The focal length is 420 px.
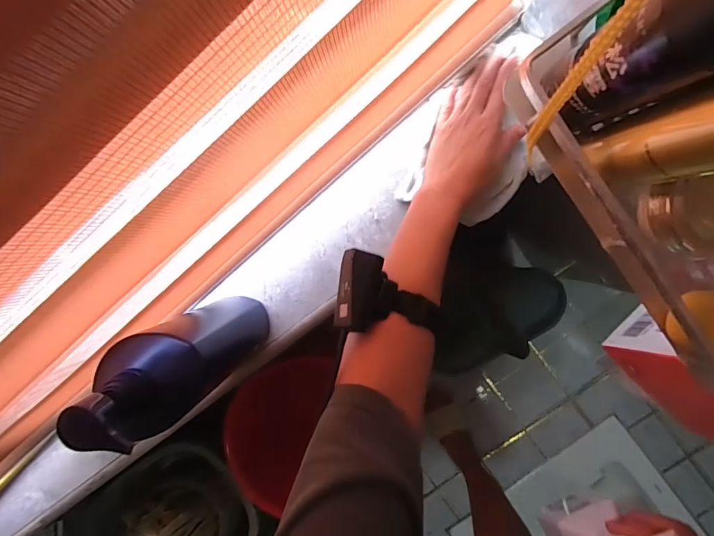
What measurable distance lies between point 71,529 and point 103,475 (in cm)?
46.7

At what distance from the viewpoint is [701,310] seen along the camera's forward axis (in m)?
0.304

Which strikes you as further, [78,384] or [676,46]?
[78,384]

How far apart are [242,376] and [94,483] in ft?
0.893

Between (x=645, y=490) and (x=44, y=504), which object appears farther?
(x=645, y=490)

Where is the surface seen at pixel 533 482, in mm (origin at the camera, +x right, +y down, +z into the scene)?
(496, 603, 1184)

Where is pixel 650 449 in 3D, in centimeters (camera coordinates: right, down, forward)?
(80.0, 49.5, 115.0)

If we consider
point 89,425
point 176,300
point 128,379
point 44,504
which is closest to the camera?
point 89,425

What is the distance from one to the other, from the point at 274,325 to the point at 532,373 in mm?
895

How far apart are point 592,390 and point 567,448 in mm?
180

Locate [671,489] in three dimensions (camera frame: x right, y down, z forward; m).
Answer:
(0.850, 0.598, 1.141)

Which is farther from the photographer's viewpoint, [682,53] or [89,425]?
[89,425]

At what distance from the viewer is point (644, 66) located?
20.0cm

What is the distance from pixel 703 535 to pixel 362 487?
140.2 centimetres

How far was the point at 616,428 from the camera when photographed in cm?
116.1

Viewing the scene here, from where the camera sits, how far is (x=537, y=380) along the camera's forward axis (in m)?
1.177

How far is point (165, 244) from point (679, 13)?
11.20 inches

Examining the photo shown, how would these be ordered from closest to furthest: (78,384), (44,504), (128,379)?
1. (128,379)
2. (78,384)
3. (44,504)

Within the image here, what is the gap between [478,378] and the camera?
1.161 metres

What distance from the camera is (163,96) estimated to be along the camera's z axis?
145 millimetres

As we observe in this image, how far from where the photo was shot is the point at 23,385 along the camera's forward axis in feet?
0.940

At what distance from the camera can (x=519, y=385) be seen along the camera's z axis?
1176mm

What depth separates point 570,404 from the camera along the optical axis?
3.857 feet
